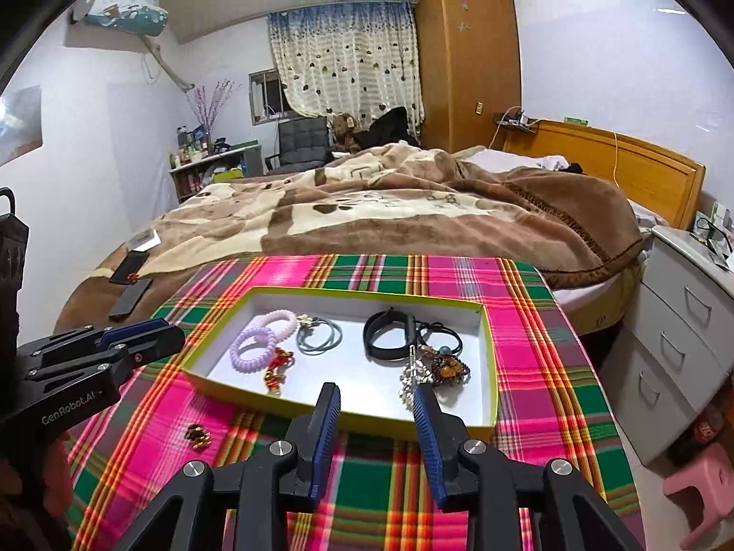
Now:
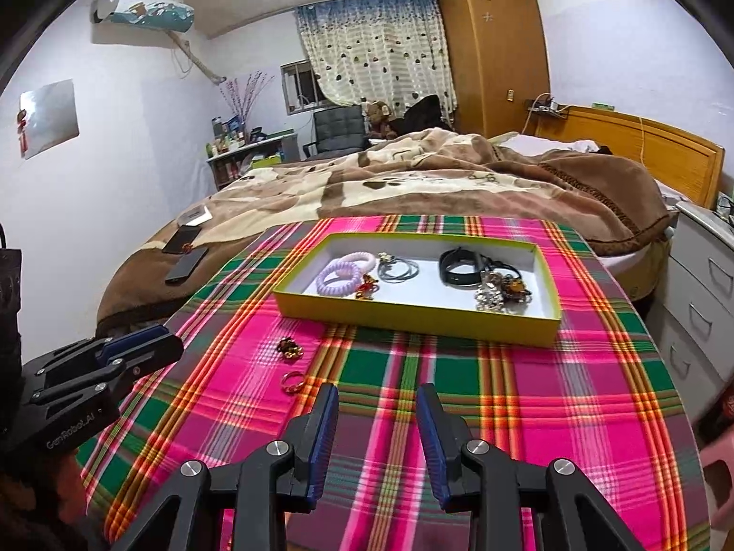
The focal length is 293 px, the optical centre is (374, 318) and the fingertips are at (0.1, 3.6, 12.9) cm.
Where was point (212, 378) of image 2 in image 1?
[132, 457]
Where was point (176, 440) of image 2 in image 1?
[107, 518]
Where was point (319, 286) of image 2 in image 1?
[233, 356]
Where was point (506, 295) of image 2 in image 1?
[436, 380]
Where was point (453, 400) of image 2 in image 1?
[356, 516]
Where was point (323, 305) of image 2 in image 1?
[228, 390]
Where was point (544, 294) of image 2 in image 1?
[484, 373]
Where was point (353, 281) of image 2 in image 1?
[266, 353]
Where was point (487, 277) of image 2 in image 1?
[417, 352]
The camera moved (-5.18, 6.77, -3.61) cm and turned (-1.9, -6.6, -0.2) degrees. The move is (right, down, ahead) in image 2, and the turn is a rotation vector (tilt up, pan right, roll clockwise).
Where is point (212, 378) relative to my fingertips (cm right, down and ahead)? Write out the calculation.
In image 1: (132, 457)
Lens distortion: too large to triangulate
Depth ~ 24.9 cm
Right of the camera ~ -15.7 cm
Down from the camera ~ 5.8 cm
From the fingertips = (right, down, depth) - fingertips = (-15.7, 5.8, 24.9) - (0.1, 3.6, 12.9) = (-15.8, 2.2, 12.0) cm
Between the fingers? no
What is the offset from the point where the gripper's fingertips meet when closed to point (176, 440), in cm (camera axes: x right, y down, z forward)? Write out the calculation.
In image 1: (107, 518)
Lens distortion: too large to triangulate
Depth ~ 19.3 cm
Right of the camera ~ -17.0 cm
Down from the camera ~ 10.5 cm
From the fingertips = (right, down, depth) - fingertips = (-17.0, 10.5, 19.3) - (0.1, 3.6, 12.9) = (-17.1, 6.9, 6.4) cm
Between the fingers? no
